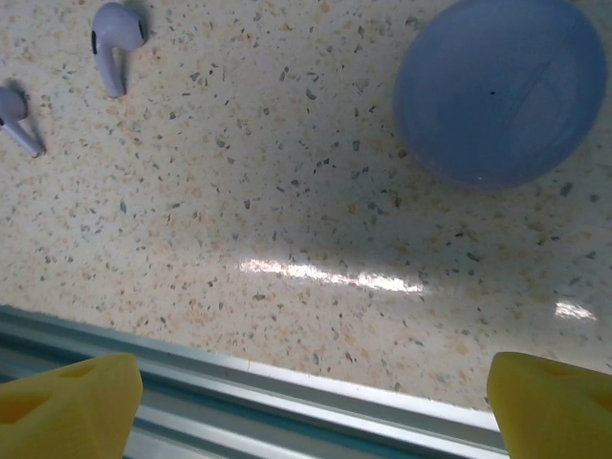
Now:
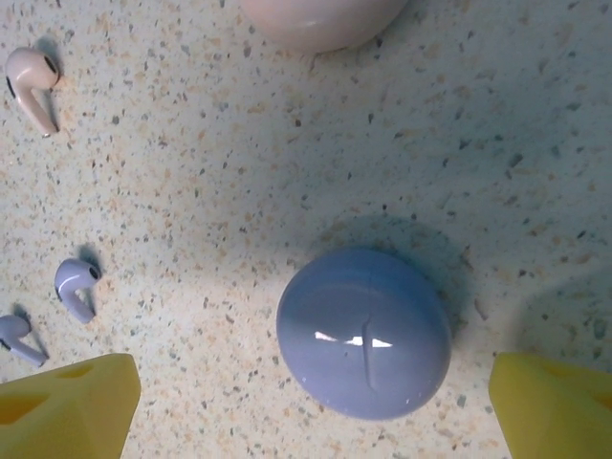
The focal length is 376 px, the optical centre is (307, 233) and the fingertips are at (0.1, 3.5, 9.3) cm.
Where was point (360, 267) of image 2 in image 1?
out of view
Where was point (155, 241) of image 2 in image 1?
out of view
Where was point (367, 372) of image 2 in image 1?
[513, 117]
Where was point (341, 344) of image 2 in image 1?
[490, 81]
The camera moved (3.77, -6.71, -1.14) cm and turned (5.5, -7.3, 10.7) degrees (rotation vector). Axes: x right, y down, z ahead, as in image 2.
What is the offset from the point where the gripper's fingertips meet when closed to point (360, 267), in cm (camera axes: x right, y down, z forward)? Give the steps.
In image 1: out of view, so can't triangulate
Depth by eye ≈ 9.9 cm
Right of the camera = (x - centre x) × depth / focal length = (360 - 307) × 9.9 / 376 = 1.4 cm
Down from the camera = (y - centre y) × depth / focal length = (267 - 233) × 9.9 / 376 = 0.9 cm
From the fingertips = (right, down, depth) - fingertips = (1.4, 0.9, 9.9) - (0.1, 3.5, 9.3) = (1.3, -2.6, 0.6) cm
Would the fingertips close on that exact spot? no
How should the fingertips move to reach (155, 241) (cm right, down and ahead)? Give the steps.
In image 1: out of view, so can't triangulate
Depth by eye ≈ 14.7 cm
Right of the camera = (x - centre x) × depth / focal length = (155 - 307) × 14.7 / 376 = -5.9 cm
Down from the camera = (y - centre y) × depth / focal length = (241 - 233) × 14.7 / 376 = 0.3 cm
From the fingertips = (right, down, depth) - fingertips = (-5.9, 0.3, 14.7) - (0.1, 3.5, 9.3) = (-6.0, -3.2, 5.4) cm
Would the fingertips close on that exact spot? no
